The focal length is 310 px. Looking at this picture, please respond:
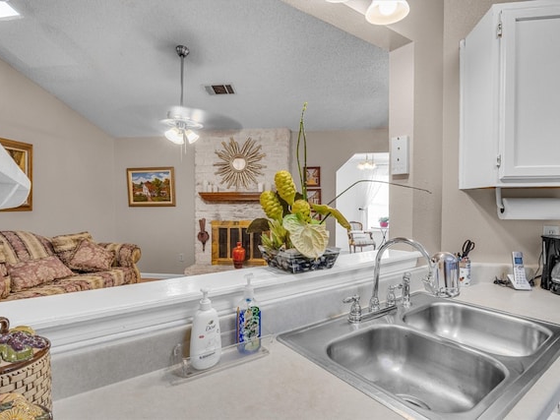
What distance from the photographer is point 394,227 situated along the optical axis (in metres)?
1.77

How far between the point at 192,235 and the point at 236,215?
2.78 ft

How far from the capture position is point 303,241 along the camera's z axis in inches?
40.4

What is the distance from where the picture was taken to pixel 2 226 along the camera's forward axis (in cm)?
364

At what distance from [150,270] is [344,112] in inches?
162

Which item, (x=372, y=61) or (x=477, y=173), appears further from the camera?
(x=372, y=61)

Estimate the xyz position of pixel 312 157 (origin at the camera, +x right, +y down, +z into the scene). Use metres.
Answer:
(0.54, -0.88, 5.26)

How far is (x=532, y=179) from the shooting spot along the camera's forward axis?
1.42 m

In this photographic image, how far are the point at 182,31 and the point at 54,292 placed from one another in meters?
2.72

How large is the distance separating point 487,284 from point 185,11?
3.20m

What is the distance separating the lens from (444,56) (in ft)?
5.77

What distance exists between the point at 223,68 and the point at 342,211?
5.02m

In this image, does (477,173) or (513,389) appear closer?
(513,389)

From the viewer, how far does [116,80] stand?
12.9ft

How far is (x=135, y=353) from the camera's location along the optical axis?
2.51ft

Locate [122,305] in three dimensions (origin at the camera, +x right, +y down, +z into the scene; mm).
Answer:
(-382, 232, 754)

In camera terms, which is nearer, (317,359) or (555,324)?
(317,359)

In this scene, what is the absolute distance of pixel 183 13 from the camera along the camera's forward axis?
289 centimetres

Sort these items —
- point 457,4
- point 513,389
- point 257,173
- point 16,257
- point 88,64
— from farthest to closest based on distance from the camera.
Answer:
point 257,173 > point 88,64 > point 16,257 > point 457,4 > point 513,389

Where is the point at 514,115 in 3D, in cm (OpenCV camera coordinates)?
(105, -42, 141)

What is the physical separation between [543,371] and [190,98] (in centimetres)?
439

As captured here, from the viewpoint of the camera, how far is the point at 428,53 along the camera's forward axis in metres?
1.71

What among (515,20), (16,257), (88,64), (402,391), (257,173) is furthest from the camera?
(257,173)
